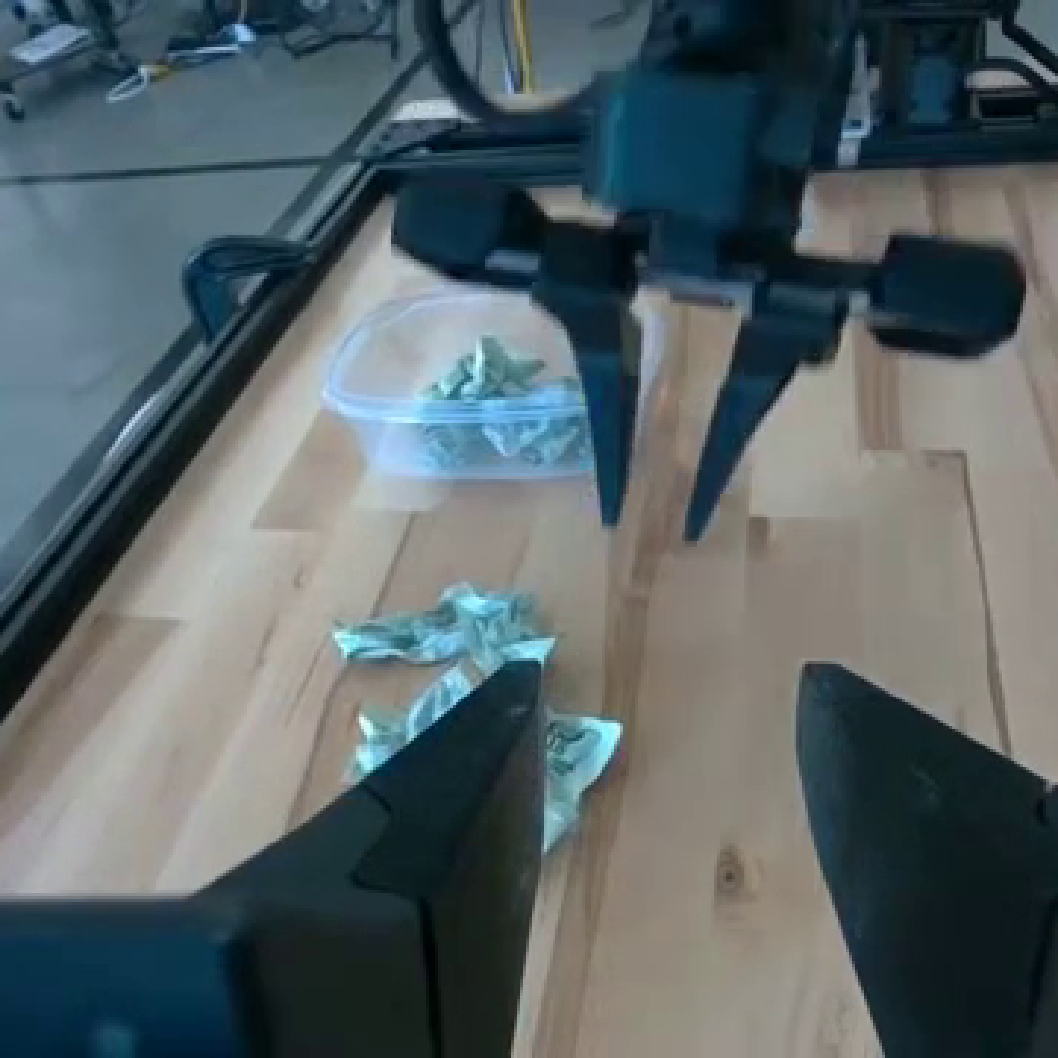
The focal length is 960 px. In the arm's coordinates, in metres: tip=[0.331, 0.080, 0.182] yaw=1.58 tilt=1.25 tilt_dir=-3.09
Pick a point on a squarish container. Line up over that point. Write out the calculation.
Squarish container: at (498, 439)
Spot straight below the gripper: below the image
Offset right in the image: about -0.068 m
Offset up in the image: about 0.272 m
Image right, in the arm's axes = (cos(yaw), sin(yaw)) = (cos(1.58), sin(1.58)) = (-0.009, 1.000)
Image up, in the arm's axes = (-sin(yaw), cos(yaw)) = (-1.000, -0.009)
Move = offset right * image right + offset up * image up = -0.068 * (-0.009, 1.000) + 0.272 * (-1.000, -0.009) = (-0.271, -0.070) m
Goal = tip + move = (0.331, 0.080) + (-0.271, -0.070) = (0.060, 0.010) m
Distance to move = sqrt((-0.271)^2 + (-0.070)^2) = 0.280 m
Lined up before moving (within 0.02 m)? 0.280 >= 0.02, so no
